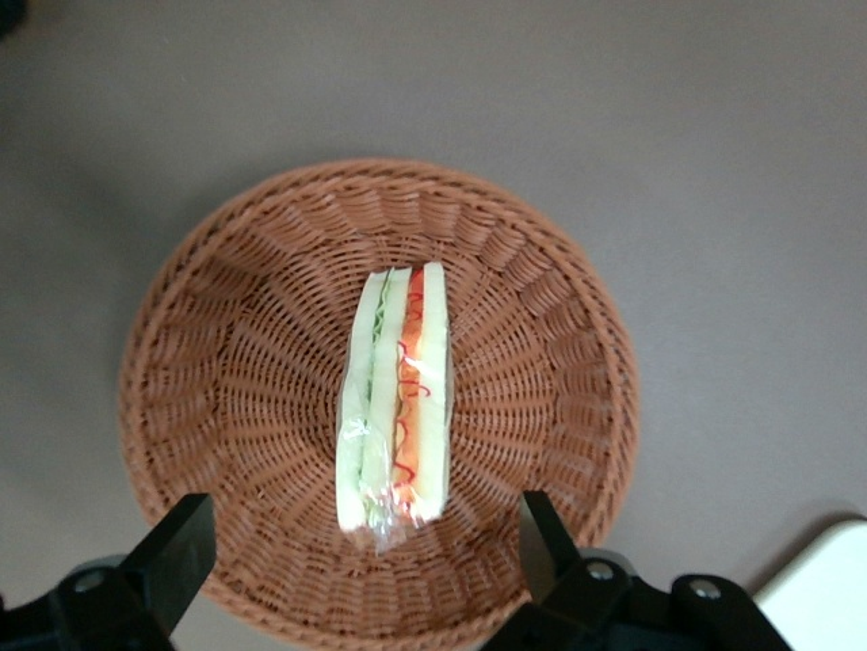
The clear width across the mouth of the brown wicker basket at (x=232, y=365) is 27.5 centimetres.
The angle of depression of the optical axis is 83°.
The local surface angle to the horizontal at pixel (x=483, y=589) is 61°.
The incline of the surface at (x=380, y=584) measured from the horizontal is 58°.
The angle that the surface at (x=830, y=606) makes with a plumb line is 90°.
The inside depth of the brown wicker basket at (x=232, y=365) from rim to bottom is 4.5 centimetres.
